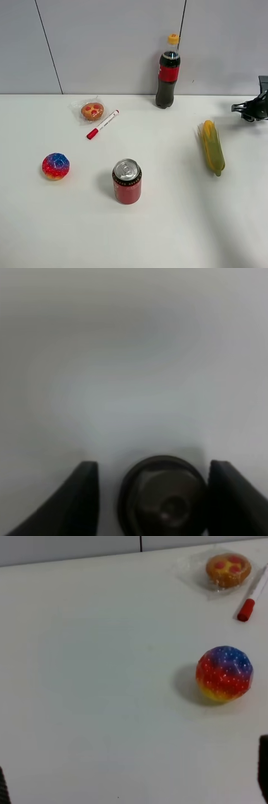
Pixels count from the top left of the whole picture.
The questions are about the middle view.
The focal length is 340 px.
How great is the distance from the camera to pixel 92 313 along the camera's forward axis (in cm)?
14.3

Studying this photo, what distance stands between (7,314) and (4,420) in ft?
0.15

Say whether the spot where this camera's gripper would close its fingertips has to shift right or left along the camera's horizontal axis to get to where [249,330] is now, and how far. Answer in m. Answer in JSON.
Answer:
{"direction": "right", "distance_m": 0.042}

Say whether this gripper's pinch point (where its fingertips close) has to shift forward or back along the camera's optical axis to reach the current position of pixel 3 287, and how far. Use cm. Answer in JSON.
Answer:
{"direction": "forward", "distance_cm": 2.4}

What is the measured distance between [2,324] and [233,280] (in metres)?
0.10

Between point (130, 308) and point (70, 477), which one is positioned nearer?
point (70, 477)

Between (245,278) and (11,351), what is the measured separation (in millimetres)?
105

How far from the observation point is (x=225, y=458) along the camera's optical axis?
0.13m

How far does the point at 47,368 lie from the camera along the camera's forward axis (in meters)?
0.14

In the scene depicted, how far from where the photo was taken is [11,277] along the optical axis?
14.5cm

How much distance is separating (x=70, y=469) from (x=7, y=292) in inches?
3.25

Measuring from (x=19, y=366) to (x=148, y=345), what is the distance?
53mm

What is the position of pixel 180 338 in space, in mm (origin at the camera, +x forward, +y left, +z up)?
(142, -20, 27)

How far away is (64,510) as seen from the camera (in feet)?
0.30

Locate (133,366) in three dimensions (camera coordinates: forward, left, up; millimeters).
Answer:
(139, 0, 15)

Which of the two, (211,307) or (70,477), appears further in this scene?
(211,307)

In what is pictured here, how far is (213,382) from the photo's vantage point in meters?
0.14

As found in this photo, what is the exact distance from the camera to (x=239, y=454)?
0.13 metres

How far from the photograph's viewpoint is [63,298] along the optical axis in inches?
5.64

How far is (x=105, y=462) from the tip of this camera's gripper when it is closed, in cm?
2.3

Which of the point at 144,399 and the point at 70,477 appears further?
the point at 144,399

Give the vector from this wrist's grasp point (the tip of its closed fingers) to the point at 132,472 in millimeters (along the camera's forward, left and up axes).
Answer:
(7, 8, 5)

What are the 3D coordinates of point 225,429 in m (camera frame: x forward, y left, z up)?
(0.135, -0.037, -0.011)

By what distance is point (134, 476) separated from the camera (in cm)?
12.4

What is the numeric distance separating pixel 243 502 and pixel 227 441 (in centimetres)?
4.1
